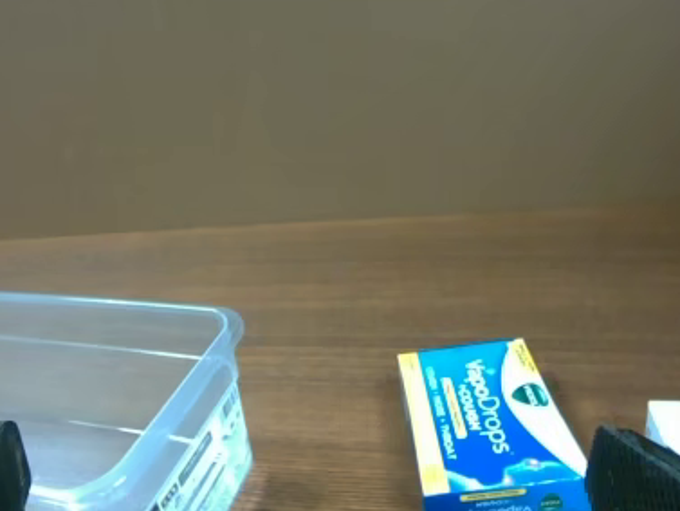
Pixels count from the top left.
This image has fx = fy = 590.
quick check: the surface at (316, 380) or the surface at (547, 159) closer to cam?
The surface at (316, 380)
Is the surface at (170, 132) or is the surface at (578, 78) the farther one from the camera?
The surface at (170, 132)
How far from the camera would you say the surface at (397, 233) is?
59.7 centimeters
